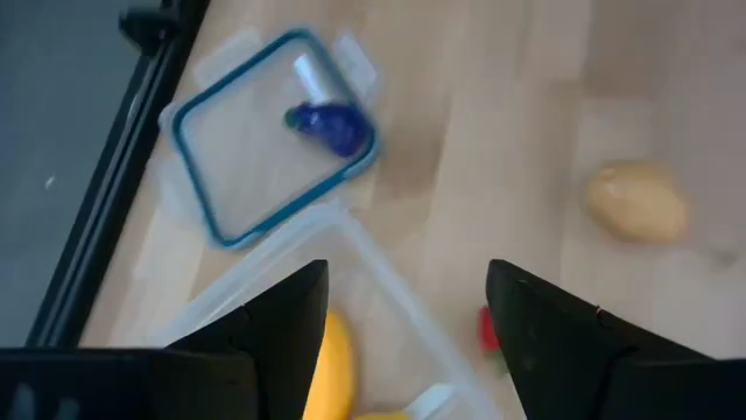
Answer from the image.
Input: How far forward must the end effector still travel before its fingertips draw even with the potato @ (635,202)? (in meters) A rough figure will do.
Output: 0.11
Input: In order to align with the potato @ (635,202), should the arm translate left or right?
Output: right
